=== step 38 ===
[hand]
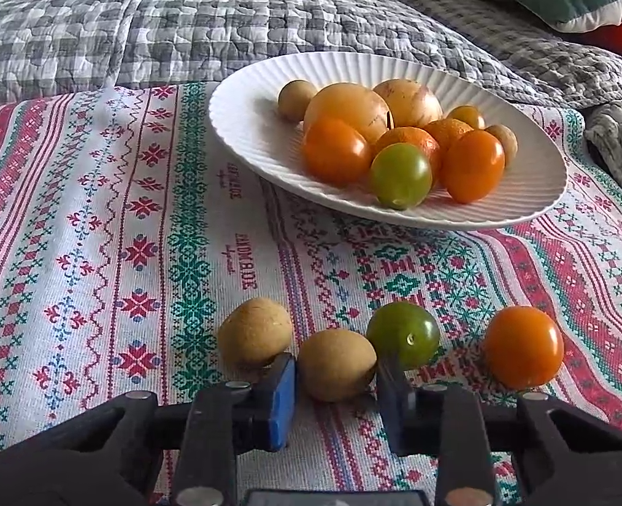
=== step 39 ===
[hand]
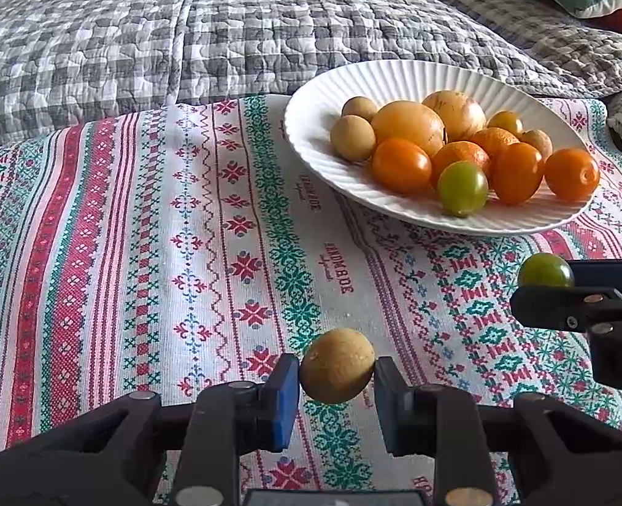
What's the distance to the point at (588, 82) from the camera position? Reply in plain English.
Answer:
Around 377 mm.
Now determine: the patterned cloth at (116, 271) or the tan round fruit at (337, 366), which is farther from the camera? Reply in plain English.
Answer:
The patterned cloth is the farther one.
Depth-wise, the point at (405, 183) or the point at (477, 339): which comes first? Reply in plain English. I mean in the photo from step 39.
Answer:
The nearer one is the point at (477, 339).
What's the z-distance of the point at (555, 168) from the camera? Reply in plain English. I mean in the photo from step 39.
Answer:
It's about 232 mm away.
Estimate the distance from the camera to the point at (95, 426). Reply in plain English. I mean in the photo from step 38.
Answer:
I'd estimate 81 mm.
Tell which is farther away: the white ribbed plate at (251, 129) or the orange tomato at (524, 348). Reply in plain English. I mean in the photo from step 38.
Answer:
the white ribbed plate
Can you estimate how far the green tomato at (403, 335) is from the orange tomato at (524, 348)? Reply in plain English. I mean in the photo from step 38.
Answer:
About 49 mm.
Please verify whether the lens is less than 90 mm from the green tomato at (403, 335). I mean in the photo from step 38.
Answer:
No
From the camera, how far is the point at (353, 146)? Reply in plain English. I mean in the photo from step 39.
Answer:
I'd say 265 mm.
